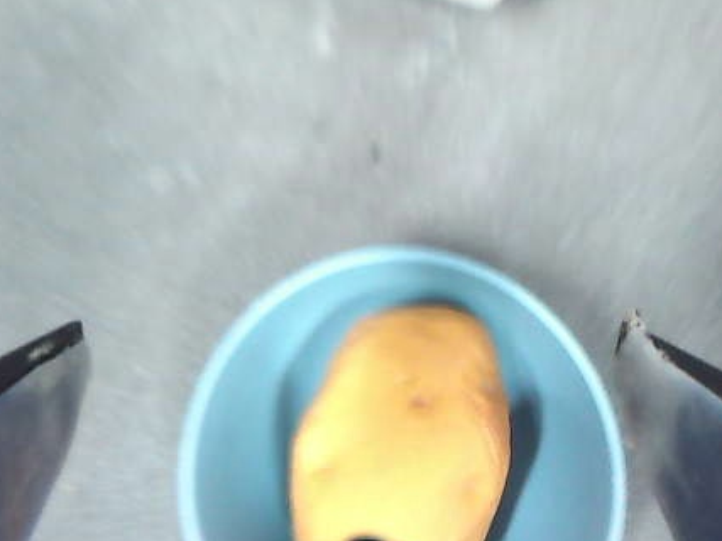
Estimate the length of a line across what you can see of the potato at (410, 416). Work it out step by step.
Real span ≈ 6.9 cm
Edge pixels: (378, 539), (439, 307)
Span in the image = sqrt((439 - 378)^2 + (539 - 307)^2) = 240 px
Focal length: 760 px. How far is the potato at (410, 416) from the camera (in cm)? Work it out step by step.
Depth = focal length * real span / span in the image = 760 * 6.9 / 240 = 21.9 cm
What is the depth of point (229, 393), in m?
0.230
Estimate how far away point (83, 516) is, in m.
0.272
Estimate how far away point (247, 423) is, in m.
0.240
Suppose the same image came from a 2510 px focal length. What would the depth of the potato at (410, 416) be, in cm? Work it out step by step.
Depth = focal length * real span / span in the image = 2510 * 6.9 / 240 = 72.2 cm
